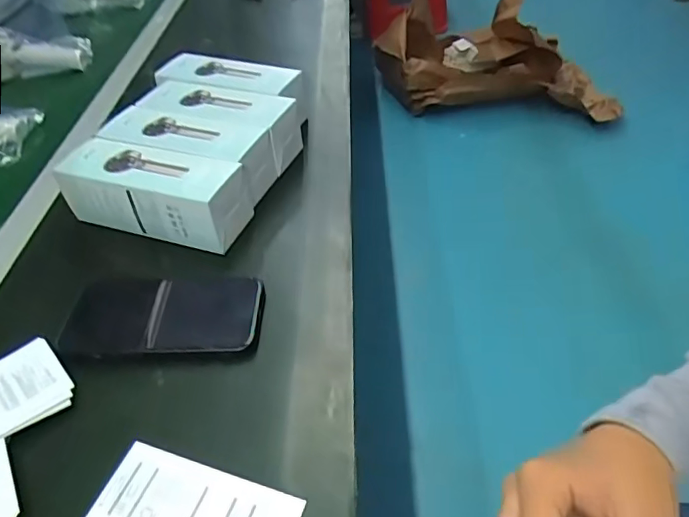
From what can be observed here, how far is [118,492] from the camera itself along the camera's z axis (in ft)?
1.021

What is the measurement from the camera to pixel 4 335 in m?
0.389

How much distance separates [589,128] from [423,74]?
0.650m

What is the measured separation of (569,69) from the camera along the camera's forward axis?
195.4cm

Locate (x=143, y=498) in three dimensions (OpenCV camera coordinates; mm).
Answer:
(-120, 144, 307)

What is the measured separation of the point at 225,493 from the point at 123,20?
0.952 meters

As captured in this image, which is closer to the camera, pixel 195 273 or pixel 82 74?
pixel 195 273

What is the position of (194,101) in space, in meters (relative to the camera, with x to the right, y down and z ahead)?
(-0.158, -0.165, 0.540)

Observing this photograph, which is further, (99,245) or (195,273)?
(99,245)

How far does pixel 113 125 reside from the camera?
51.0 centimetres

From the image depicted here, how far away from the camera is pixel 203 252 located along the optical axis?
45.7 centimetres

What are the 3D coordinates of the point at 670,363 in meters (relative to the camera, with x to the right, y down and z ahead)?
(1.547, 0.501, 2.440)

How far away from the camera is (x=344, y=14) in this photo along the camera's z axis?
0.796 m

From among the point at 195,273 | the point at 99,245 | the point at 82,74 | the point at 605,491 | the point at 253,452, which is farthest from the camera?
the point at 82,74

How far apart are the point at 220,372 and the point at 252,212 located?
0.565 ft

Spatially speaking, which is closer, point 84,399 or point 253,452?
point 253,452

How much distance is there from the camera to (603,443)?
0.261 m

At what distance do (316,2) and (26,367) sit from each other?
2.818 ft

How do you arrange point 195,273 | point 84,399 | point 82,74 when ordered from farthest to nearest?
point 82,74
point 195,273
point 84,399

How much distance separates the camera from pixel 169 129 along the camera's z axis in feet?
1.632

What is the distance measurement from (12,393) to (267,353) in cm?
17.3

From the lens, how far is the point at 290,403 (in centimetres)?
34.3

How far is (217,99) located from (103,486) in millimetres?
381
